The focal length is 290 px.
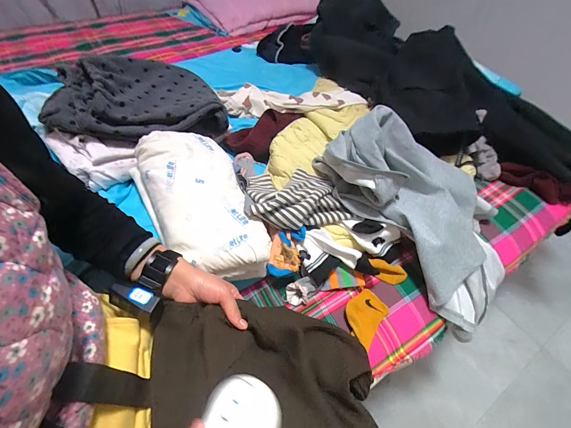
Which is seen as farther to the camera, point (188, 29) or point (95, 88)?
point (188, 29)

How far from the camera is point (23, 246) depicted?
7.77 inches

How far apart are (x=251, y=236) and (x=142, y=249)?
163 mm

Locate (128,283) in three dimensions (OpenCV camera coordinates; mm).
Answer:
(-212, 93, 396)

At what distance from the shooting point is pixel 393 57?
94.1 cm

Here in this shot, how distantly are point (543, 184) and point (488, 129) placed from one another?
217mm

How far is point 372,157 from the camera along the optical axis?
54.6cm

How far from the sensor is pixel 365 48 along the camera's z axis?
89.9cm

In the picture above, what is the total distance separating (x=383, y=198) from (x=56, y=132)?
0.632 meters

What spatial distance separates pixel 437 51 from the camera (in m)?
0.858

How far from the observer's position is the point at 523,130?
69.7cm

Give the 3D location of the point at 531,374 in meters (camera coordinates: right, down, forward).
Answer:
(0.823, 0.536, 0.984)

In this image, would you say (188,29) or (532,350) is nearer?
(532,350)

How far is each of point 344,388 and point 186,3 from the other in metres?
1.908

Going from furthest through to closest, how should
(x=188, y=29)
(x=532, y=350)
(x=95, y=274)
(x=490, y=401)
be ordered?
(x=188, y=29)
(x=532, y=350)
(x=490, y=401)
(x=95, y=274)

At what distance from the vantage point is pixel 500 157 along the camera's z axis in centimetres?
74.0

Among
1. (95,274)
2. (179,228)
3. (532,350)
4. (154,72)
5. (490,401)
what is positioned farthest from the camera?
(532,350)

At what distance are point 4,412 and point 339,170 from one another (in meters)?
0.519

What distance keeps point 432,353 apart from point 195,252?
0.905 meters

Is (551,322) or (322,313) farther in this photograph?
(551,322)

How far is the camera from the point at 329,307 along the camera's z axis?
1.764ft

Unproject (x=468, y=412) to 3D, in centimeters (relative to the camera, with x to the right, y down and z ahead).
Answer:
(55.8, 60.7, 89.7)

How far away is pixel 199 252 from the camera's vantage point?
0.459 m
